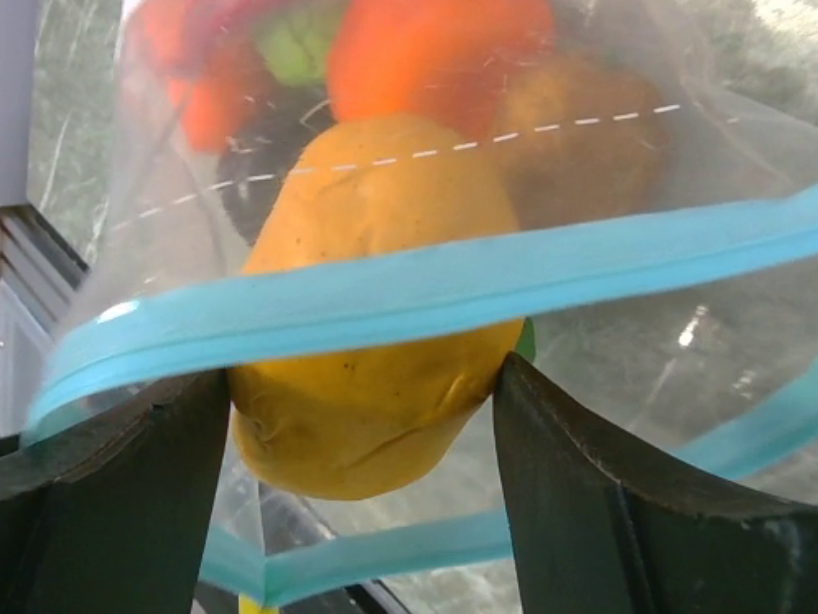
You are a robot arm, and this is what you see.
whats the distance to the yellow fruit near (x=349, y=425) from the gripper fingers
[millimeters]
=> Looks like 22 mm.
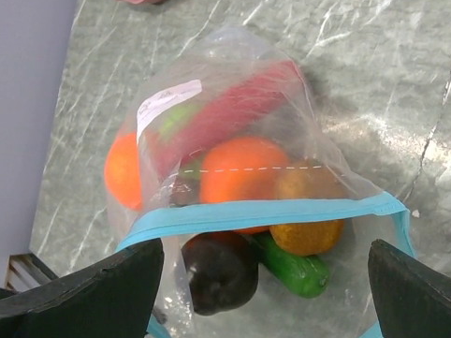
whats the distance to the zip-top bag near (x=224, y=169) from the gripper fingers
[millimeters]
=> Looks like 109 mm.
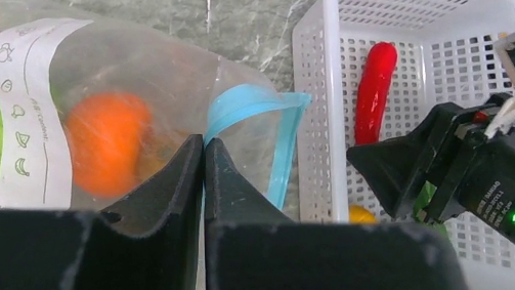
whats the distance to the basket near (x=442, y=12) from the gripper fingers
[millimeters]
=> Looks like 376 mm.
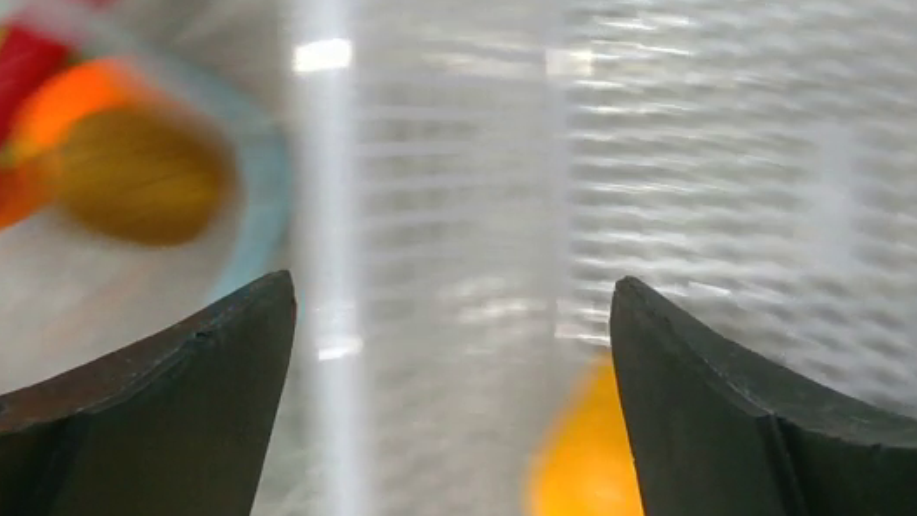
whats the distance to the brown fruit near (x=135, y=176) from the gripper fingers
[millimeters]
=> Looks like 172 mm.
